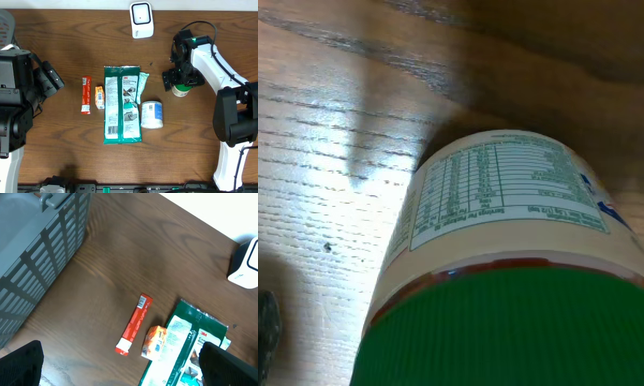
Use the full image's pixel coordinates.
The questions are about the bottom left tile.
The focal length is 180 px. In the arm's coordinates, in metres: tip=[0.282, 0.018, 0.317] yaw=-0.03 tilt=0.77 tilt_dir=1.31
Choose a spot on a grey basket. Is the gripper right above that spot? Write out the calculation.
Grey basket: at (14, 257)
Spot straight below the gripper: (91, 343)
Error right in the image ≈ -0.102 m
Error up in the image ≈ 0.093 m
Image right, in the arm's axes = (cos(yaw), sin(yaw)) = (cos(-0.03), sin(-0.03)) = (1.000, -0.030)
Image up, in the arm's axes = (-sin(yaw), cos(yaw)) = (0.030, 1.000)
Move = error right · image right + error up · image up = -0.102 · (1.000, -0.030) + 0.093 · (0.030, 1.000) = (-0.099, 0.096) m
Goal = tip + move = (0.282, 0.018) + (-0.099, 0.096) = (0.183, 0.114) m
Distance to move = √((-0.099)² + 0.096²) = 0.138 m
Lined up (within 0.02 m)? 0.138 ≥ 0.02, so no
